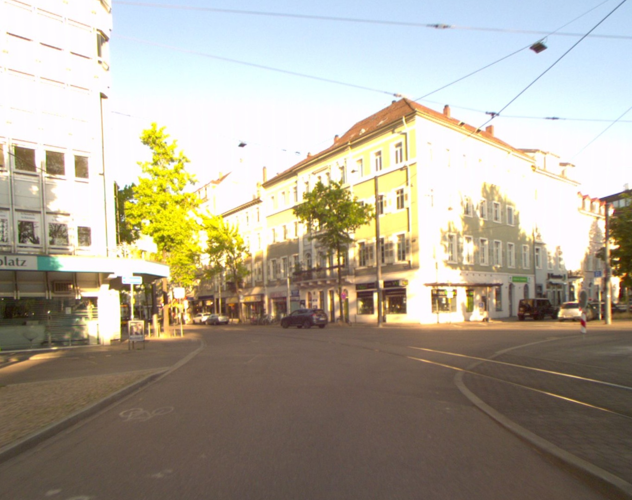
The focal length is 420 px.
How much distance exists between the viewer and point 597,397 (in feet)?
24.4

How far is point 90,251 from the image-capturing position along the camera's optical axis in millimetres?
20280

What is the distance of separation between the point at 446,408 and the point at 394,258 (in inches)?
1209

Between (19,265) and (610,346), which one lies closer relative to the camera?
(610,346)

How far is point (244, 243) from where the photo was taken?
169ft

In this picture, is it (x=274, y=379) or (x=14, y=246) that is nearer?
(x=274, y=379)

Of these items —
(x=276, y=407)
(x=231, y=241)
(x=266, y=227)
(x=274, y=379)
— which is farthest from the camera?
(x=266, y=227)

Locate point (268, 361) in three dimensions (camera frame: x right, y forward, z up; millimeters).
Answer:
(-1512, 13025, -3541)

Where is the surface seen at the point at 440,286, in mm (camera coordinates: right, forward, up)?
(10679, 36404, -3221)

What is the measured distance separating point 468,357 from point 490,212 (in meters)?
32.8

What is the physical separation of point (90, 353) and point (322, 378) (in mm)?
12157

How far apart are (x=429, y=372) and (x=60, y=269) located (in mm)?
15742

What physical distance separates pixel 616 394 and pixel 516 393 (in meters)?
1.68

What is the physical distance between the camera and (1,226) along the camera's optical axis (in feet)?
69.9

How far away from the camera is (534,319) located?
34.4m

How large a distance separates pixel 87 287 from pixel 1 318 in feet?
19.3

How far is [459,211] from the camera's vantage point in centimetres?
3930

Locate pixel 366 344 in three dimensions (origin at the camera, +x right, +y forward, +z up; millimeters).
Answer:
(2208, 18163, -4139)

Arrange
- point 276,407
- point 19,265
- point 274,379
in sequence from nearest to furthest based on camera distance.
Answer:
point 276,407, point 274,379, point 19,265

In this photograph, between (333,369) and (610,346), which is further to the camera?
(610,346)

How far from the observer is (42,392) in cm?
884

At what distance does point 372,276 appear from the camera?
3909 cm

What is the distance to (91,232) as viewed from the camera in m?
22.7
